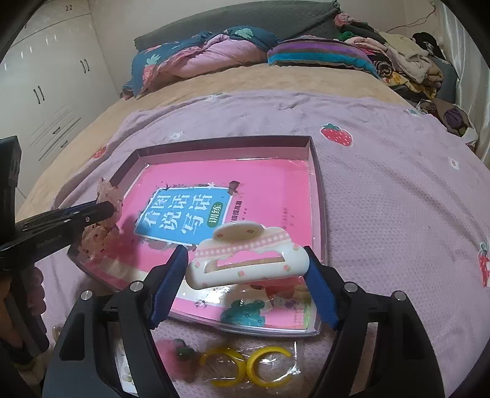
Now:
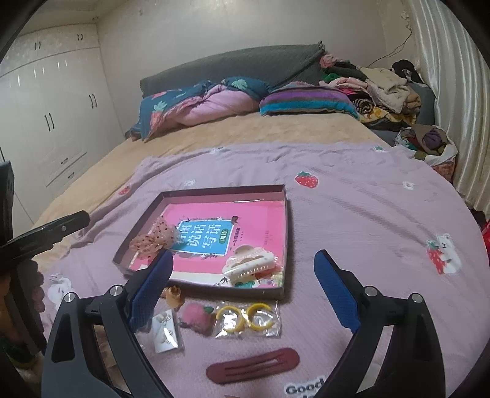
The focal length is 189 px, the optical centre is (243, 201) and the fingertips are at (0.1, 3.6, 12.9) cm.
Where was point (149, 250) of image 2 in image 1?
[108, 235]
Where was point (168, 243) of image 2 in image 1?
[133, 224]
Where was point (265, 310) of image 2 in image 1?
[281, 357]
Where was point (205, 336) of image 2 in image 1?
[186, 382]
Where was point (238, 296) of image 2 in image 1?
[239, 334]
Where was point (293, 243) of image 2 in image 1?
[328, 233]
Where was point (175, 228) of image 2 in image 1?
[148, 200]
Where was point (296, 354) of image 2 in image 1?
out of view
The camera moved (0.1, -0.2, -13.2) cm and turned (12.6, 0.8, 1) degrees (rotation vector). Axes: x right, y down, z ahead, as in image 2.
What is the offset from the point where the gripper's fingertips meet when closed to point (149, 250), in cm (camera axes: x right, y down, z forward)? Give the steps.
Match in image 1: (108, 235)
Lens distortion: too large to triangulate
Depth by eye ≈ 30.8 cm
Right of the camera ≈ -17.2 cm
Down from the camera ≈ 9.1 cm
Offset = (right, down, depth) - fingertips = (-17.2, 9.1, 30.8) - (0.1, 3.6, 12.9) = (-17.3, 5.5, 17.9) cm
If I closed now, would that point be between the fingertips? no
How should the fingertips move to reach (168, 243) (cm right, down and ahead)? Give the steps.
Match in image 1: (133, 224)
Lens distortion: too large to triangulate
Depth by eye ≈ 31.4 cm
Right of the camera ≈ -13.5 cm
Down from the camera ≈ 7.7 cm
Offset = (right, down, depth) - fingertips = (-13.5, 7.7, 31.4) - (0.1, 3.6, 12.9) = (-13.6, 4.1, 18.5) cm
If I closed now, would that point be between the fingertips? no
